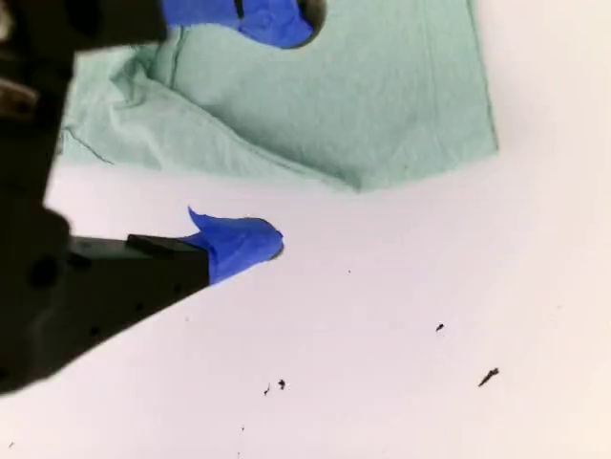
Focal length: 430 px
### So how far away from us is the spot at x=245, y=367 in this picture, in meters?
About 0.290m.

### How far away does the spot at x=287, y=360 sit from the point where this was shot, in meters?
About 0.286m.

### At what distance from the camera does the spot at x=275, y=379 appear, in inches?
About 11.3in.

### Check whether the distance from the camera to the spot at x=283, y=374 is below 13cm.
No.

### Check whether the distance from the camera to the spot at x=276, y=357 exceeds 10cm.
Yes.

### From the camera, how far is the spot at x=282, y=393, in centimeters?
About 28.6cm.

